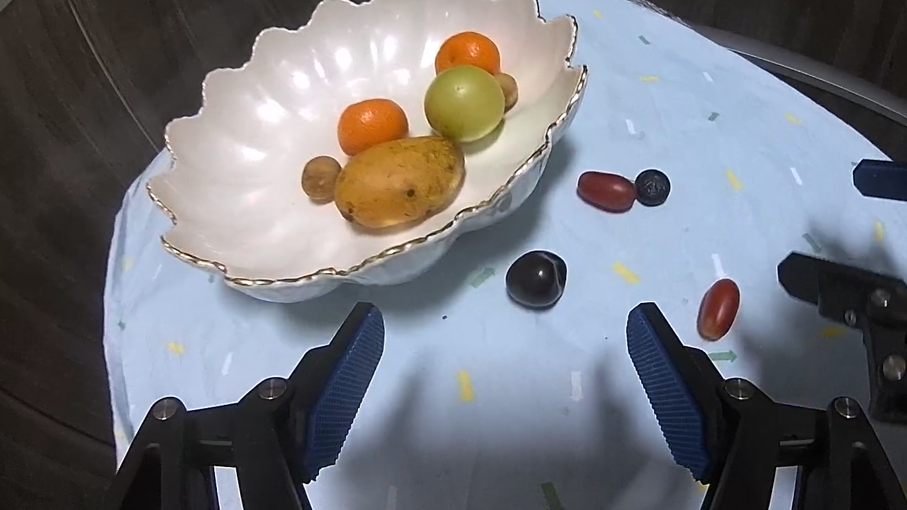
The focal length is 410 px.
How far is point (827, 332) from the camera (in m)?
0.151
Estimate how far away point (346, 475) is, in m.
0.141
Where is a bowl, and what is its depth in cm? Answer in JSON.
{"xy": [245, 163], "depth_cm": 25.6}
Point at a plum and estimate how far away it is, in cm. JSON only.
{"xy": [536, 278], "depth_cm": 17.6}
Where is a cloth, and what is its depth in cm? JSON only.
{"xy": [708, 123], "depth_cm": 25.3}
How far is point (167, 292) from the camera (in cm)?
20.4
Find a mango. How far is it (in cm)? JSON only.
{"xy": [399, 182], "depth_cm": 19.9}
